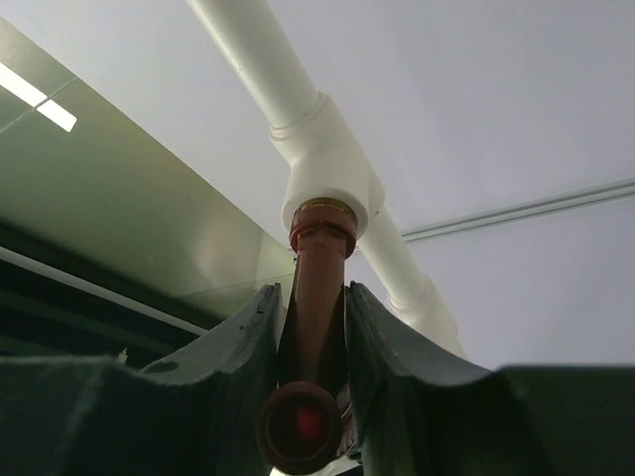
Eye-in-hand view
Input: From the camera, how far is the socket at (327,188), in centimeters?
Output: I'd say 15.7 cm.
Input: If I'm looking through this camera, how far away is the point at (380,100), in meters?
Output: The camera is 0.686 m from the point at (380,100).
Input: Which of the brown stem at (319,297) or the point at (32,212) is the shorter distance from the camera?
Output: The brown stem at (319,297).
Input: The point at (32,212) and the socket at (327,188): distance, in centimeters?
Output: About 156.0 cm.
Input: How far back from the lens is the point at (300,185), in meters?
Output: Maybe 0.163 m.
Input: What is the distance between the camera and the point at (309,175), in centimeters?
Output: 16.4 cm.
